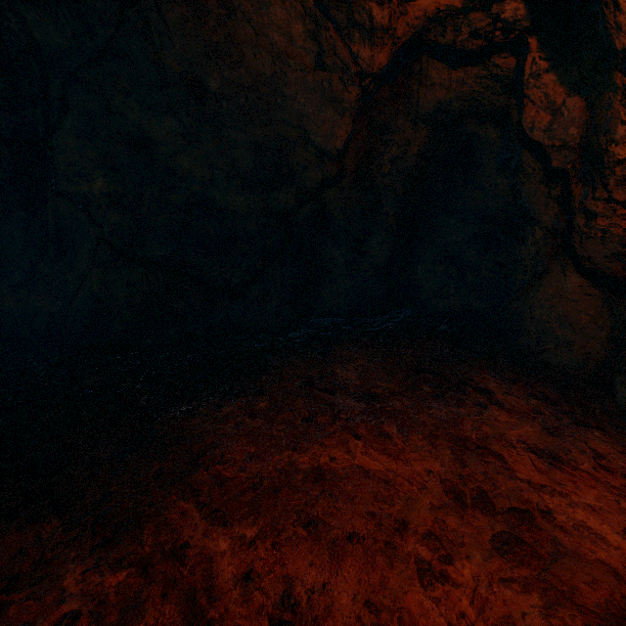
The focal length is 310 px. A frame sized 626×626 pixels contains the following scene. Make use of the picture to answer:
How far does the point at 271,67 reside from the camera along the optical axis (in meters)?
3.87

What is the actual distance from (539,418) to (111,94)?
5779mm

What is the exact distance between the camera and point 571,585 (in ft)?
4.47

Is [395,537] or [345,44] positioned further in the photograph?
[345,44]

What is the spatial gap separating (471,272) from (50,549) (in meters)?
5.41

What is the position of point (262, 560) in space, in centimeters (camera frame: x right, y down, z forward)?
(-24, 116, 146)

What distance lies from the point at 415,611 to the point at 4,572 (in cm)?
182

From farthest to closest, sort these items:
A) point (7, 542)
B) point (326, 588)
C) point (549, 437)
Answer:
point (549, 437) > point (7, 542) > point (326, 588)

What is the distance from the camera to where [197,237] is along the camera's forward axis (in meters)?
4.55

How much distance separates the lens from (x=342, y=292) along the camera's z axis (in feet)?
16.6

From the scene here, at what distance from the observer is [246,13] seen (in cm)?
354

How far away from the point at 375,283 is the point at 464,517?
12.2 feet

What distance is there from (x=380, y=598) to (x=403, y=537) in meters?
0.32

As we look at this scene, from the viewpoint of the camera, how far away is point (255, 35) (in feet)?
12.1

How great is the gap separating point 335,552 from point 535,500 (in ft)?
4.07

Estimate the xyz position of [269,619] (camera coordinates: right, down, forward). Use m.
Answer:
(-0.17, 1.22, 1.25)

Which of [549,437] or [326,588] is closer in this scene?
[326,588]

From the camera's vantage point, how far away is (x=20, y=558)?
1.45 metres

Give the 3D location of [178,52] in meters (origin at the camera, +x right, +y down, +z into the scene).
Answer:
(-1.56, -3.02, 3.62)

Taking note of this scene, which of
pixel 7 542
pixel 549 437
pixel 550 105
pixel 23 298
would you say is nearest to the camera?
pixel 7 542

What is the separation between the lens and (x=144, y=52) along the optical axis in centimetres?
364

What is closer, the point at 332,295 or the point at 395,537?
the point at 395,537

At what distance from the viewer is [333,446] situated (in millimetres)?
2121
